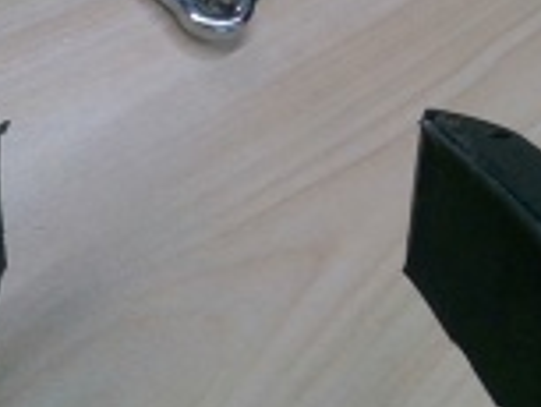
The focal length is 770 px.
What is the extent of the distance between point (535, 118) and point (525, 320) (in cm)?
13.9

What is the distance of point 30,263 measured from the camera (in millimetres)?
143

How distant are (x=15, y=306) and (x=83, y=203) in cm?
2.5

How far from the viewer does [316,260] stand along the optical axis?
170 mm

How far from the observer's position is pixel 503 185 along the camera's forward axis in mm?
88

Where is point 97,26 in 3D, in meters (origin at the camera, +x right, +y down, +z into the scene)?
(-0.039, -0.040, 0.169)

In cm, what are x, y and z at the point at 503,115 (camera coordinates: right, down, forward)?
(5.8, -2.3, 20.8)

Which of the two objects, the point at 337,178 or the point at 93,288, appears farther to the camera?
the point at 337,178

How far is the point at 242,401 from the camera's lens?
0.497 feet

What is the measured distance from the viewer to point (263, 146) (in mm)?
175

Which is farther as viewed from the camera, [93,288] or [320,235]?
[320,235]

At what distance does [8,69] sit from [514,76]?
5.27 inches

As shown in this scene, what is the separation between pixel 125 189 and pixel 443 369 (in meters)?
0.076

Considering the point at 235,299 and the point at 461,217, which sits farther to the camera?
the point at 235,299

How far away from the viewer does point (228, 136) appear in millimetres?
172

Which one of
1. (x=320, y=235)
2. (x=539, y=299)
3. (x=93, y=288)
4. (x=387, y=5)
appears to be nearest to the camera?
(x=539, y=299)

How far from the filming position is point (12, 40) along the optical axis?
0.158m

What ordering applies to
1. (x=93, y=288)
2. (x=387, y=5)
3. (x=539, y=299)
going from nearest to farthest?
(x=539, y=299) < (x=93, y=288) < (x=387, y=5)

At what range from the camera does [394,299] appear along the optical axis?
0.174 meters

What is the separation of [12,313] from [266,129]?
0.071 meters

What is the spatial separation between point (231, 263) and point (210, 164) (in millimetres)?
22

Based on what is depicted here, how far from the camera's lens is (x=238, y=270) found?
0.529ft

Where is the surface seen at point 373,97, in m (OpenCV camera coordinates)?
(0.024, -0.026, 0.193)
